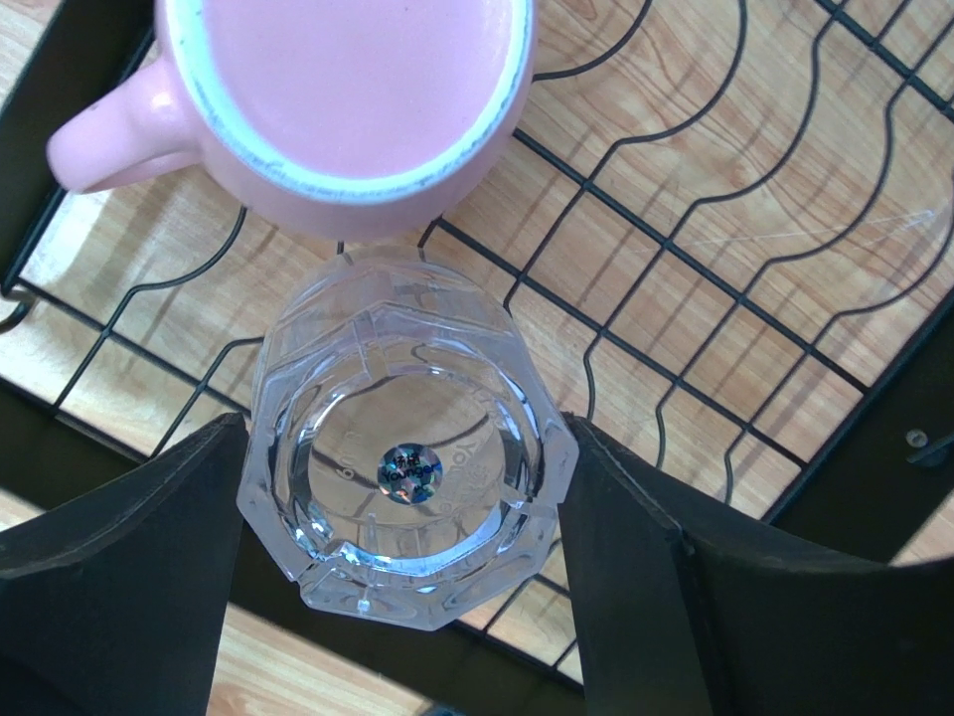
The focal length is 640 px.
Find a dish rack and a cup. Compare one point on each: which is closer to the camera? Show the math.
Dish rack: pixel (779, 391), depth ≈ 26.3 cm
Cup: pixel (412, 448), depth ≈ 13.1 cm
Depths: 13.1 < 26.3
Closer to the camera: cup
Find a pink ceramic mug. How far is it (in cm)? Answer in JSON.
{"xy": [342, 102], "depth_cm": 10.4}
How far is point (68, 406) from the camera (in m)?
0.236
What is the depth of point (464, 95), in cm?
10.5
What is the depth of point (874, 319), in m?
0.259
